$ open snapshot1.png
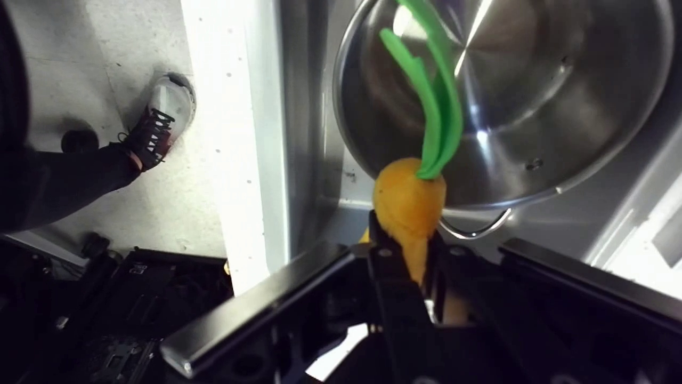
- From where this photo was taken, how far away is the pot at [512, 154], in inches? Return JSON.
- {"answer_in": 8.5}
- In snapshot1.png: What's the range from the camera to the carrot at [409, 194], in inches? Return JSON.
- {"answer_in": 5.7}
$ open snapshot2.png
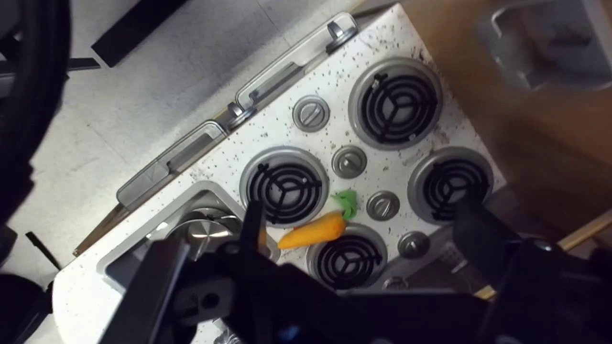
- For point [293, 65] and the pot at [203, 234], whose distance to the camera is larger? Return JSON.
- {"answer": "pot at [203, 234]"}
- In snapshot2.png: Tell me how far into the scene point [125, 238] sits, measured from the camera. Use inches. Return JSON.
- {"answer_in": 21.8}
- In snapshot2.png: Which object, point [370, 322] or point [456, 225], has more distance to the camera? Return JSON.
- {"answer": "point [456, 225]"}
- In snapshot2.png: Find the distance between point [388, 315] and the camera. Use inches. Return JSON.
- {"answer_in": 3.4}
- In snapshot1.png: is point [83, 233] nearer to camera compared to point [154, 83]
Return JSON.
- {"answer": false}
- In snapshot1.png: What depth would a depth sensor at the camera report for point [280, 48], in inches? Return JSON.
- {"answer_in": 6.4}
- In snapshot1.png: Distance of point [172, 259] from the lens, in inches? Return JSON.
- {"answer_in": 48.4}
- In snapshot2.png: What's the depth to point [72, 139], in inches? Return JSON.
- {"answer_in": 41.5}
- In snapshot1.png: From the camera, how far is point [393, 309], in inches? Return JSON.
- {"answer_in": 3.6}
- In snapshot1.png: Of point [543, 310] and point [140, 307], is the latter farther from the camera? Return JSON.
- {"answer": true}
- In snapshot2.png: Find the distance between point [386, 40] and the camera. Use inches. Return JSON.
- {"answer_in": 17.7}
